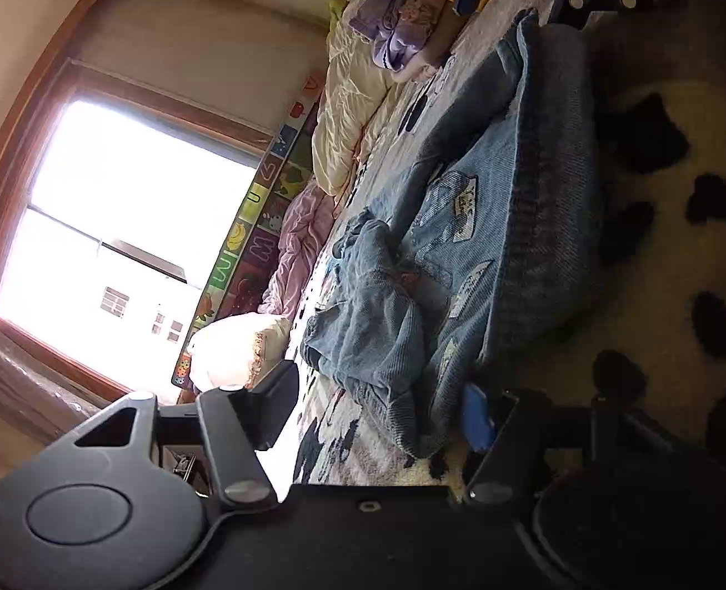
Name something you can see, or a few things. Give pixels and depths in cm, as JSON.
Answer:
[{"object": "blue denim jacket", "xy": [485, 229], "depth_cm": 18.1}, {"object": "cow-print blanket", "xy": [713, 229], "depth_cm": 8.3}, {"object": "pink cover", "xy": [302, 240], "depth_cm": 148.2}, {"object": "cream quilt", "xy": [346, 112], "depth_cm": 113.1}]

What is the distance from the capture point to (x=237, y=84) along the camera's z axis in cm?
182.1

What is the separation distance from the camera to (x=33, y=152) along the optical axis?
1.640 metres

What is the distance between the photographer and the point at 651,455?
6.1 cm

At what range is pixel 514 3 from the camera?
291 mm

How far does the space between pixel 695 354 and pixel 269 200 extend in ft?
6.184

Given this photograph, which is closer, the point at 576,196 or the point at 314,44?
the point at 576,196

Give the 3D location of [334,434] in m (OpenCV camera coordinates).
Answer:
(-0.021, 0.105, 0.299)

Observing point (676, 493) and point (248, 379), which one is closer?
point (676, 493)

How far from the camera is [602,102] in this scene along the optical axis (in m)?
0.136

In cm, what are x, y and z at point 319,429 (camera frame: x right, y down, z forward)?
(-3.9, 11.9, 35.4)

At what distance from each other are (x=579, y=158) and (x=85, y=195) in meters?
2.298

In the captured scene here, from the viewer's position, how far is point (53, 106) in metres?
1.647

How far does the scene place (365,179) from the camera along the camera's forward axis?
3.064 ft

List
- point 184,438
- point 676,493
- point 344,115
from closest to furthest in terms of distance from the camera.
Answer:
point 676,493
point 184,438
point 344,115

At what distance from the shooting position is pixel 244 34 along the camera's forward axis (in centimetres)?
181.1

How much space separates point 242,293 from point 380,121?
42.48 inches

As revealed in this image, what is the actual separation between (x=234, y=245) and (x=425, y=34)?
144.9cm
